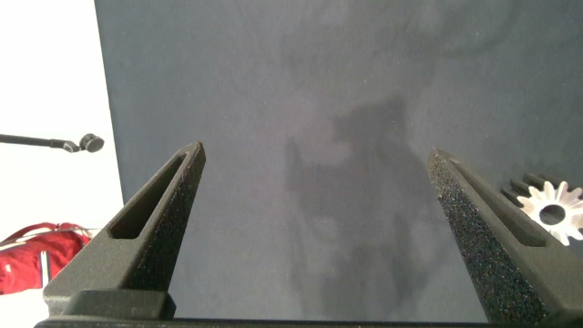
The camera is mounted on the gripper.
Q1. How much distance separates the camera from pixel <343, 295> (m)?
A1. 0.302 m

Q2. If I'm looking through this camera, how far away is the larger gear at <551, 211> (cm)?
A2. 22.6 cm

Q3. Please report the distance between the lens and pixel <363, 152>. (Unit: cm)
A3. 27.2 cm

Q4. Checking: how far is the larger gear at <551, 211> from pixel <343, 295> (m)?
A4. 0.193 m

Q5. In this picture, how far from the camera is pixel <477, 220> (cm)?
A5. 8.9 cm

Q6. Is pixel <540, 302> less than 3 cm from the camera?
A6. no

